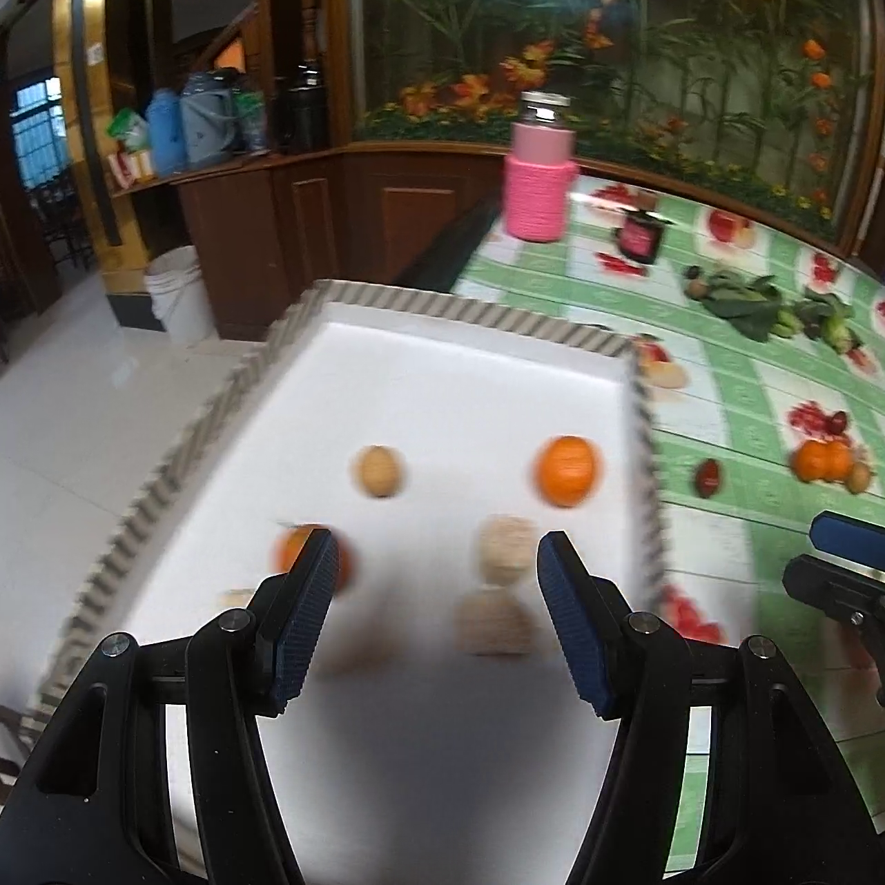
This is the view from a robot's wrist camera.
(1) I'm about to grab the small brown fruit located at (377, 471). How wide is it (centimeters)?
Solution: 2.5 centimeters
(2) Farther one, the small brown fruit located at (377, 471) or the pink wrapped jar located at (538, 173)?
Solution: the pink wrapped jar
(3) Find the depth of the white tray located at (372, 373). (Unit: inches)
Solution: 10.6 inches
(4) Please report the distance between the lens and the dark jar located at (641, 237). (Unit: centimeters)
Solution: 42.9 centimeters
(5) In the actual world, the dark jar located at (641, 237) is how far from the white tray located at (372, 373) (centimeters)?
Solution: 38.5 centimeters
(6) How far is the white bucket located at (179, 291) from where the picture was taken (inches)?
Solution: 56.5 inches
